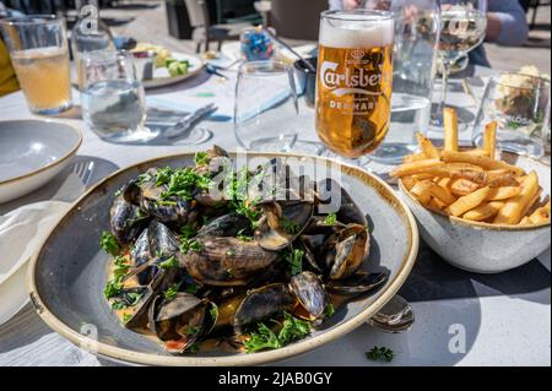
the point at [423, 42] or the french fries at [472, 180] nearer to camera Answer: the french fries at [472, 180]
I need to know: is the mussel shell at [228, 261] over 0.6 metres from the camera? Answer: no
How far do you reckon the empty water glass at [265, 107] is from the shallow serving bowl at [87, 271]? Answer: 0.333 metres
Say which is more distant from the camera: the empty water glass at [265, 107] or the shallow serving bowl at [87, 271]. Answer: the empty water glass
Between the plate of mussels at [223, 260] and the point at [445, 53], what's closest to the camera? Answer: the plate of mussels at [223, 260]
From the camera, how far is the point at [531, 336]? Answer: 0.471 metres
